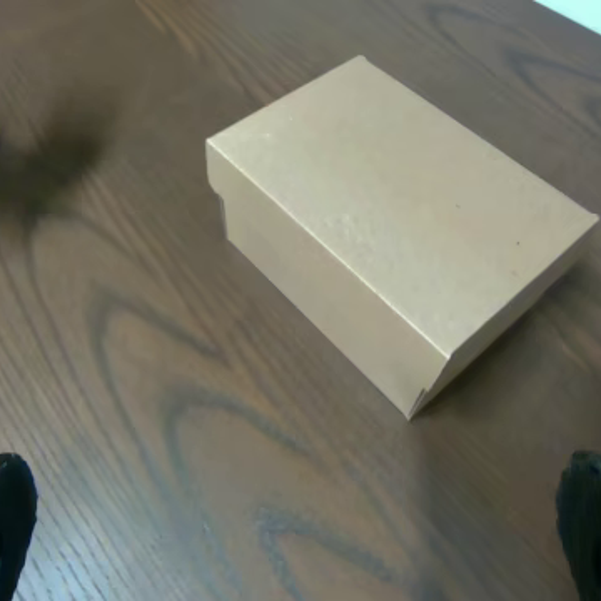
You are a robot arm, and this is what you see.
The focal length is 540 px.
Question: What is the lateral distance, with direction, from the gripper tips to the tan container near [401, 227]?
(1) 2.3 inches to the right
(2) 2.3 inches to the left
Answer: 1

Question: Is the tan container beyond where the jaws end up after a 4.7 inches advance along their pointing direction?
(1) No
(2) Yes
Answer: 2

